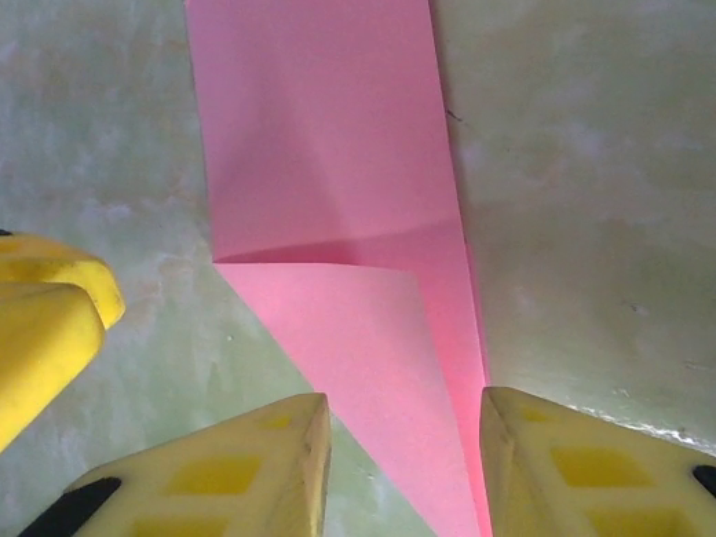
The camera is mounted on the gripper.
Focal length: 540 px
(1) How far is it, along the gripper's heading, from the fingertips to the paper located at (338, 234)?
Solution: About 8 cm
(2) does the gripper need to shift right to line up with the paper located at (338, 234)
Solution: No
